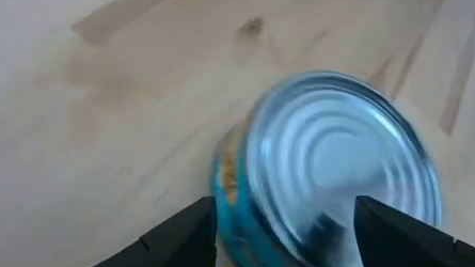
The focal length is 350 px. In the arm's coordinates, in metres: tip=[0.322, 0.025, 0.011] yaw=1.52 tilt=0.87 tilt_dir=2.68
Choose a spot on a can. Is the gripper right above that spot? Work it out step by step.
Can: pixel (323, 146)
Where the gripper would land: (289, 209)
Gap right in the image ≈ 0.012 m
Gap up in the image ≈ 0.023 m
Image right, in the arm's axes = (cos(yaw), sin(yaw)) = (cos(1.52), sin(1.52)) = (0.051, 0.999)
Image up, in the arm's axes = (-sin(yaw), cos(yaw)) = (-0.999, 0.051)
Move = gap right × image right + gap up × image up = 0.012 × (0.051, 0.999) + 0.023 × (-0.999, 0.051) = (-0.022, 0.013) m
Goal = tip + move = (0.322, 0.025) + (-0.022, 0.013) = (0.300, 0.038) m
Distance to move = √((-0.022)² + 0.013²) = 0.026 m
Lined up (within 0.02 m)? 0.026 ≥ 0.02, so no
